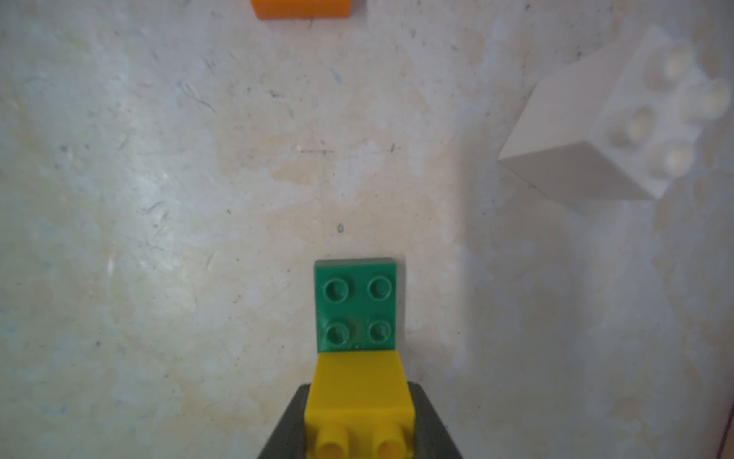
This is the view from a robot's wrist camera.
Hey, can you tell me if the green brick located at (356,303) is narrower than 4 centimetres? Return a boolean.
true
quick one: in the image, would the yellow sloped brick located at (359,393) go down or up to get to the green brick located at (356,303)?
up
